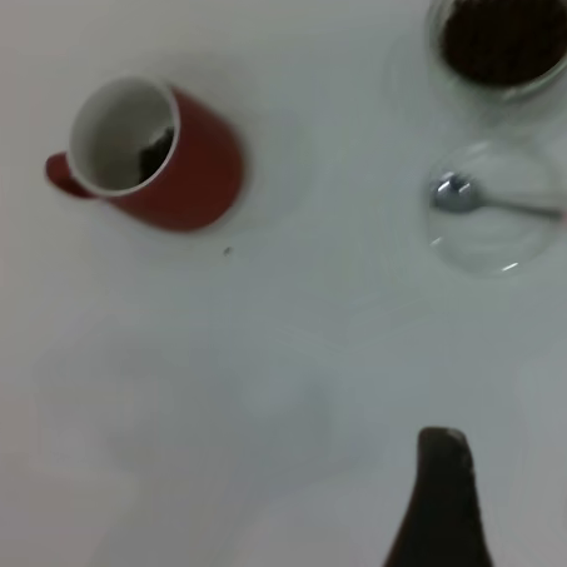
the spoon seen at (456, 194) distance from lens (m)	0.49
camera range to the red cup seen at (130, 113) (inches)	20
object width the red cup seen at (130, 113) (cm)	11
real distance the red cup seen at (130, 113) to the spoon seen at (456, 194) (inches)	9
